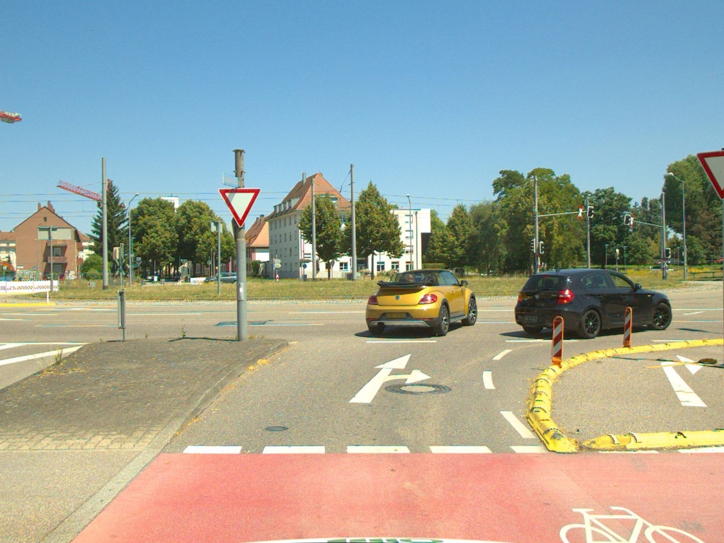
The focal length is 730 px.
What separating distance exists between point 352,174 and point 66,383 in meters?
46.7

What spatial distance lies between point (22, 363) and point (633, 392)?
32.9ft

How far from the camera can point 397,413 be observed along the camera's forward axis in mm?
7677

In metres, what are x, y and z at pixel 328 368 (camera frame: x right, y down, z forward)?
(-0.51, 1.41, 11.22)

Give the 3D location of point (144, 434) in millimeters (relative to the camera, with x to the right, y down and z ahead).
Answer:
(-1959, 1398, 6544)

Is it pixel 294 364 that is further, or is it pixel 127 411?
pixel 294 364

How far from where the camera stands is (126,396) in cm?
800

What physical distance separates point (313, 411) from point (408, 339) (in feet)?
25.6

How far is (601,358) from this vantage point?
39.6 ft

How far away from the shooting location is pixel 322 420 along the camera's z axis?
24.2 ft

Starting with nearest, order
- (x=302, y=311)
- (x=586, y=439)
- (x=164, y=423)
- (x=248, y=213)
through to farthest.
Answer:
(x=586, y=439) → (x=164, y=423) → (x=248, y=213) → (x=302, y=311)

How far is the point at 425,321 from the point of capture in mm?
15676

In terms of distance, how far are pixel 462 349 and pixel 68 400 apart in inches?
297

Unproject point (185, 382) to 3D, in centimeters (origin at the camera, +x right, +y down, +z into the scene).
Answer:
(-217, 130, 893)

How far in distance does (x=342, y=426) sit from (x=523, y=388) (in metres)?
2.97

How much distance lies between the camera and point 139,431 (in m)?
6.70

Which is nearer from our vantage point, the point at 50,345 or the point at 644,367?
the point at 644,367

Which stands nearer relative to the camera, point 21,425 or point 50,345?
point 21,425

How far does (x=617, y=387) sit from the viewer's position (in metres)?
9.42

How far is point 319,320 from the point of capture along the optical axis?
20.4 metres

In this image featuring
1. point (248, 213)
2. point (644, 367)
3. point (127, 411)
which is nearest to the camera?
point (127, 411)

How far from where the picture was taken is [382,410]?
7.84 m

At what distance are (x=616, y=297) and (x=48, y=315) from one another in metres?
20.1
